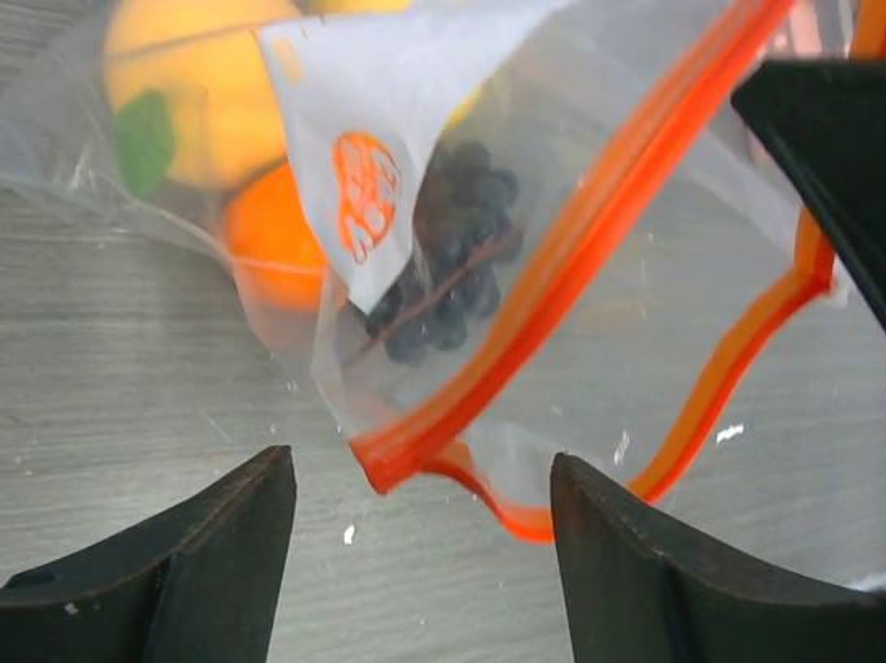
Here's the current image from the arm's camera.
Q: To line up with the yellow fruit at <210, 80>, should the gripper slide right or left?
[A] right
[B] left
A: [B] left
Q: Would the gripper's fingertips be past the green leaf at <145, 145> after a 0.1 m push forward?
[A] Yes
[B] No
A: [B] No
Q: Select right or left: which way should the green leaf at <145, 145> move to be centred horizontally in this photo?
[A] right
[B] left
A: [A] right
